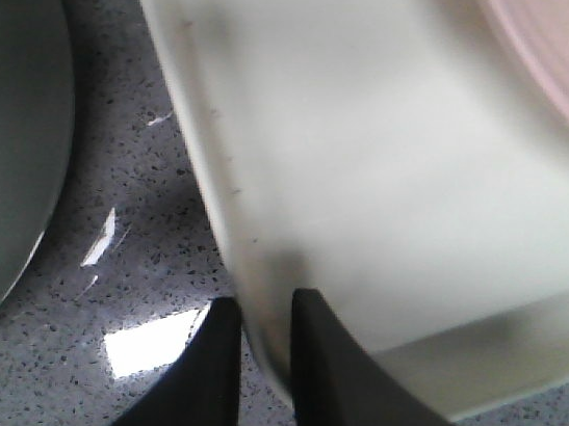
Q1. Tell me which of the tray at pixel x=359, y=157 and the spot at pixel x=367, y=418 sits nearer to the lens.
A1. spot at pixel x=367, y=418

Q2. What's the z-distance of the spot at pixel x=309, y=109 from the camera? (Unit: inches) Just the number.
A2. 5.3

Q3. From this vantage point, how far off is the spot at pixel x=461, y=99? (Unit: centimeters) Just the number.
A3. 13.9

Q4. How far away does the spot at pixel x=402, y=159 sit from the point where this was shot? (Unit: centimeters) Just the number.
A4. 13.6

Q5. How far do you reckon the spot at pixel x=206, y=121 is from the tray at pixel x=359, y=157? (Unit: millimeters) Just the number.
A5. 41

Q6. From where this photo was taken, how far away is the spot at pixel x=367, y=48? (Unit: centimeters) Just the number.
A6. 13.7

